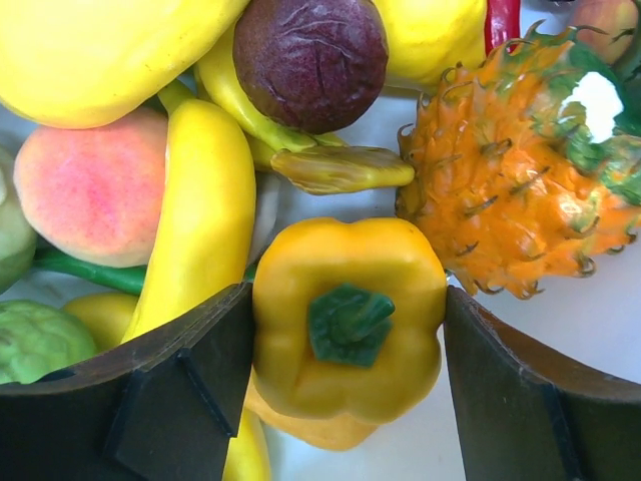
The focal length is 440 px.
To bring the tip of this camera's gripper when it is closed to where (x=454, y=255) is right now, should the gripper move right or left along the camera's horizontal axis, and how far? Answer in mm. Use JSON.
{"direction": "right", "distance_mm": 43}

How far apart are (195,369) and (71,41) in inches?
4.28

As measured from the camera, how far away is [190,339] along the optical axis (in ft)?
0.32

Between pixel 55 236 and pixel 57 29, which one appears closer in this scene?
pixel 57 29

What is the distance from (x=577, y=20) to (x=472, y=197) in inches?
4.35

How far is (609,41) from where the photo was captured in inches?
5.99

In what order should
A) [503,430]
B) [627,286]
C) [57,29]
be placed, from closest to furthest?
[503,430] < [57,29] < [627,286]

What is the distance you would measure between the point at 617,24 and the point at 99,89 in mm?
190

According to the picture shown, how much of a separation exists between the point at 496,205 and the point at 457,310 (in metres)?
0.05

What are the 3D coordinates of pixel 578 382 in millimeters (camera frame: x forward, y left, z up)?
(65, -41, -23)

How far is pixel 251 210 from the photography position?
0.578 ft

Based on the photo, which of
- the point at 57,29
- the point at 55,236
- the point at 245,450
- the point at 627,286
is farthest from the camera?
the point at 245,450

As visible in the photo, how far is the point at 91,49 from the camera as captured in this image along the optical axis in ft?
0.46

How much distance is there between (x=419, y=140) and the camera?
17.4 cm

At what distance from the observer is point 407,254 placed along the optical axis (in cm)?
13.0

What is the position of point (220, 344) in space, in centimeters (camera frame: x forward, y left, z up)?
(11.3, 2.5, -2.6)

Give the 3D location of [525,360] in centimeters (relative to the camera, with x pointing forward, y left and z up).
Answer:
(7.8, -3.9, -2.3)

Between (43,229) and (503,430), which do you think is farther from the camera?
(43,229)

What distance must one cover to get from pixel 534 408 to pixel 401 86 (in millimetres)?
158

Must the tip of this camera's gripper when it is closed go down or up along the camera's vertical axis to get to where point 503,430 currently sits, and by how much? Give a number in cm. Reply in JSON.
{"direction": "down", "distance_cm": 1.8}

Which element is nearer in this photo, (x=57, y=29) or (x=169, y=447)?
(x=169, y=447)

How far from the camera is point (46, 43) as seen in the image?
0.14m

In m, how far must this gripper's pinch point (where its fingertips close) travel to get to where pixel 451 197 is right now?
0.05

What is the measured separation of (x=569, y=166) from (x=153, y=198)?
15.6cm

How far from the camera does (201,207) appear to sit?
16.5 centimetres

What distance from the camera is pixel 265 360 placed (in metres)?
0.14

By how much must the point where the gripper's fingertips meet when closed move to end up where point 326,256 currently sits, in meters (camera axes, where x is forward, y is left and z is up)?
(-0.019, 0.008, 0.014)
